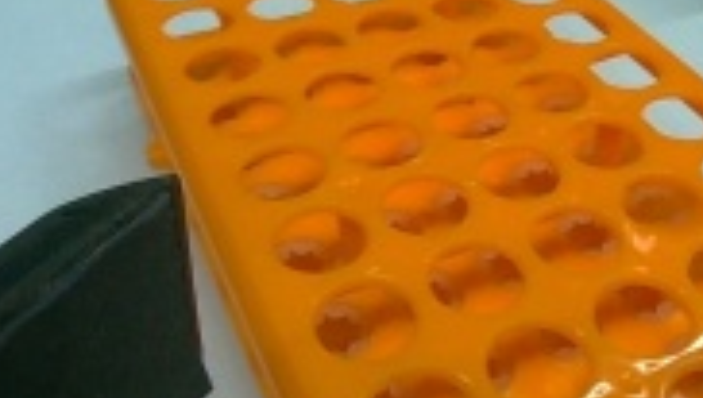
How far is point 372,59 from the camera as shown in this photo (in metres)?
0.215

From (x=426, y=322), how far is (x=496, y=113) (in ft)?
0.218

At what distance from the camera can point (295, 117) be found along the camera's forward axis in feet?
0.652

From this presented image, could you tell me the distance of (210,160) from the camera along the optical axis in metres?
0.190

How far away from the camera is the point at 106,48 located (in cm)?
31.5

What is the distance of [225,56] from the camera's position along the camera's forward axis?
22.4 cm

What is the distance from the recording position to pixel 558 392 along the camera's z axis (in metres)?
0.141

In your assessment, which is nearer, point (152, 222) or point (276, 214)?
point (152, 222)

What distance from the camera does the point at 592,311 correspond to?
150 mm

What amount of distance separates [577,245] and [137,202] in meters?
0.106

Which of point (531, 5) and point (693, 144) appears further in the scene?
point (531, 5)

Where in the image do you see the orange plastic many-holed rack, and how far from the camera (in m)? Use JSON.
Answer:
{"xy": [519, 256], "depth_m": 0.161}

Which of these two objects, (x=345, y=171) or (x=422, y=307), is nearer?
(x=422, y=307)

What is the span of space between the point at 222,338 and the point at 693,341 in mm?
117

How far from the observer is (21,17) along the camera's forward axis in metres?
0.334

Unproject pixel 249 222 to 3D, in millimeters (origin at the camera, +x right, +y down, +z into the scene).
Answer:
(-19, 4, 175)

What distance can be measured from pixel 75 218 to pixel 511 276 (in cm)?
9.7

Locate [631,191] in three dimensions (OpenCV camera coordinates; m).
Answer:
(0.060, -0.002, 0.174)
